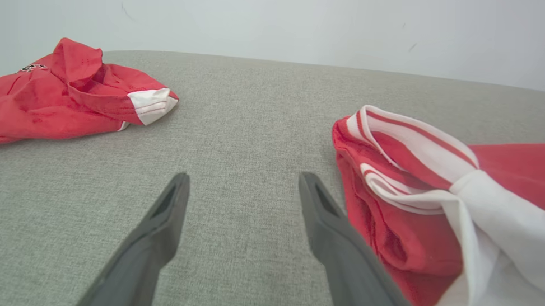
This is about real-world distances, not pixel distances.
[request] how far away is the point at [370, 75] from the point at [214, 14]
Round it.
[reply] I'd say 34 cm.
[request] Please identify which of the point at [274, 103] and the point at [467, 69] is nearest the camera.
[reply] That's the point at [274, 103].
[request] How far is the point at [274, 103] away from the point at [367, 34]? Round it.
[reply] Close to 38 cm.
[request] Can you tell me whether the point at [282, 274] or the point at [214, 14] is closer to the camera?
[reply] The point at [282, 274] is the nearer one.
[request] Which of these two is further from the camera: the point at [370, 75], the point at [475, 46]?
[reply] That would be the point at [475, 46].
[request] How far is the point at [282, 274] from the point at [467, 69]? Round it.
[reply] I get 64 cm.
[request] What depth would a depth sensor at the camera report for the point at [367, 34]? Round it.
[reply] Maybe 56 cm.
